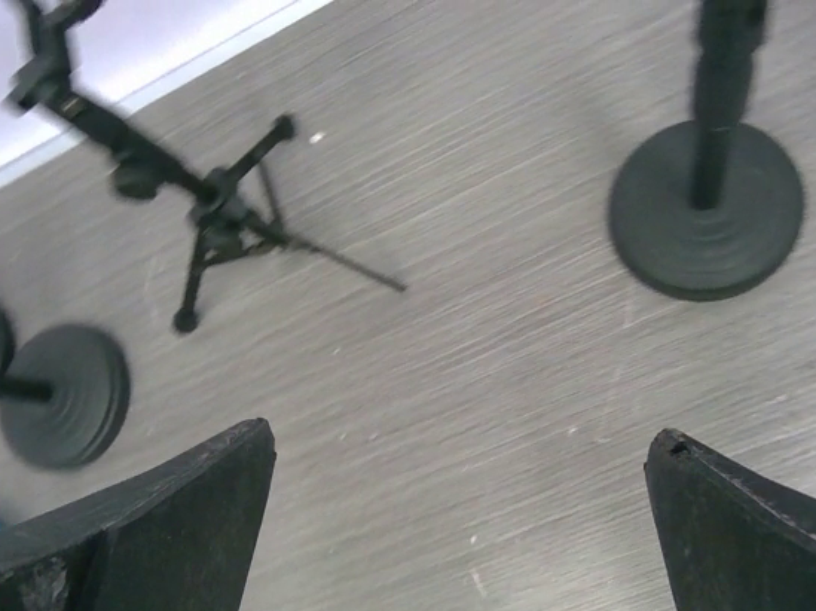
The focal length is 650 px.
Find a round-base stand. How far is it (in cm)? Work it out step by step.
Pixel: (702, 256)
Edges: (608, 211), (803, 211)
Size in pixels = 803 − 608 = 195 px
Actual size ≈ 10.5 cm
Distance = focal length × actual size ÷ size in pixels = 650 × 10.5 ÷ 195 = 35.0 cm
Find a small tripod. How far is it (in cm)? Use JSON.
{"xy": [225, 219], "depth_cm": 37.1}
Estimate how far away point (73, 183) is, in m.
0.525
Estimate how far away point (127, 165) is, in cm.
30.4
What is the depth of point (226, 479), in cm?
12.5
